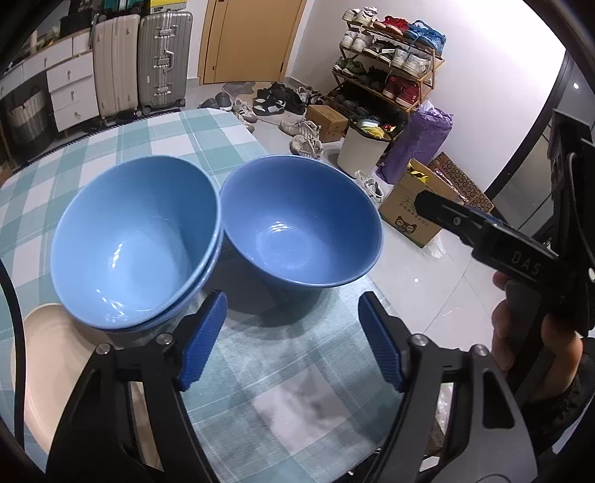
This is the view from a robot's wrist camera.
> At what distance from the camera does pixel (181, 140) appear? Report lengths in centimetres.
37.6 cm
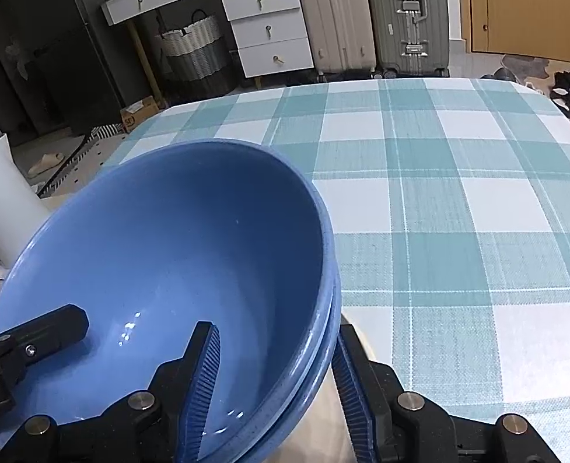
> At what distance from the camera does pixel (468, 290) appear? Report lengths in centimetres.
22.4 cm
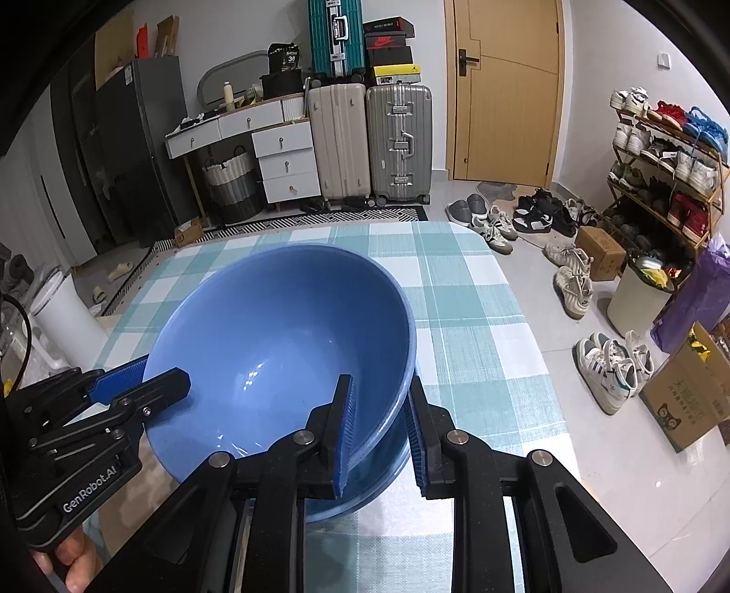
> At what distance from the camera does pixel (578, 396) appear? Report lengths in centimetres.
66.1 cm
